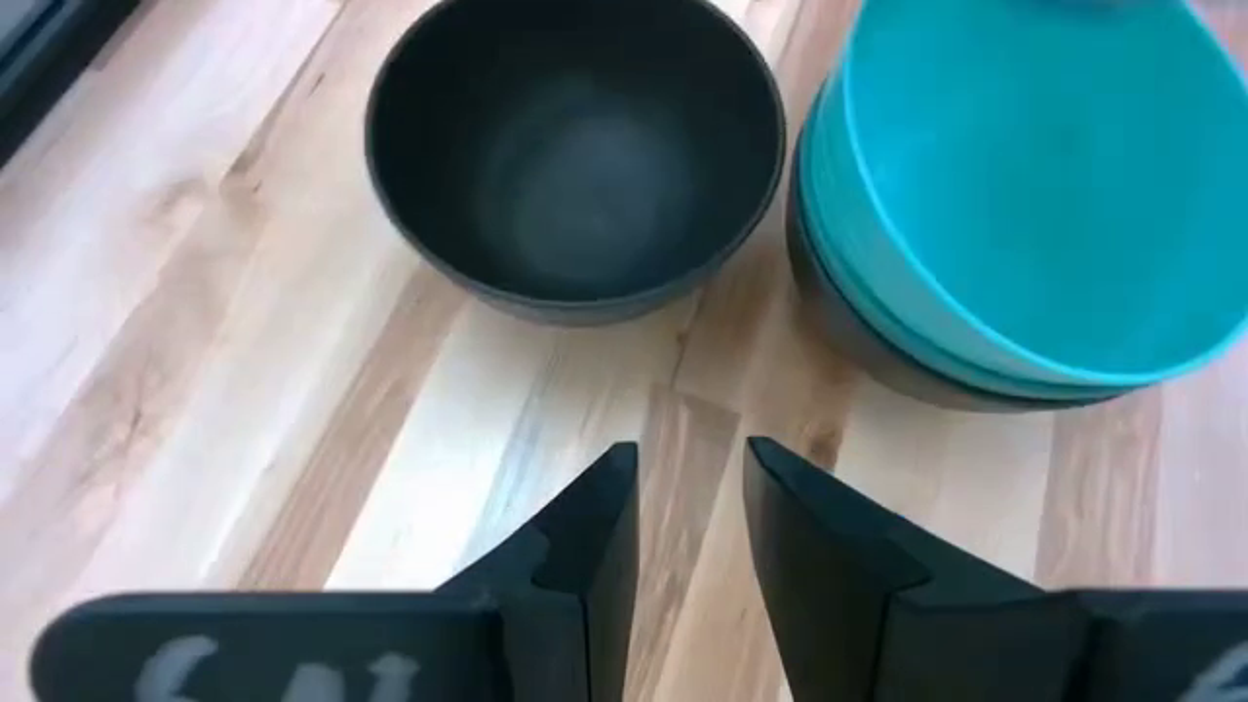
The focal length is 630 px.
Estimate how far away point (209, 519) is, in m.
0.245
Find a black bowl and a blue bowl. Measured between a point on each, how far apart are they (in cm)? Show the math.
Black bowl: pixel (574, 137), depth: about 29.2 cm
Blue bowl: pixel (1028, 127), depth: about 25.7 cm
Difference in the image plane: about 19.0 cm
Depth difference = 29.2 - 25.7 = 3.5 cm
Total distance = sqrt(difference in the image plane^2 + depth difference^2) = sqrt(19.0^2 + 3.5^2) = 19.3 cm
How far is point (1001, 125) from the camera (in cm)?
26.2
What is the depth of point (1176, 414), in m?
0.278
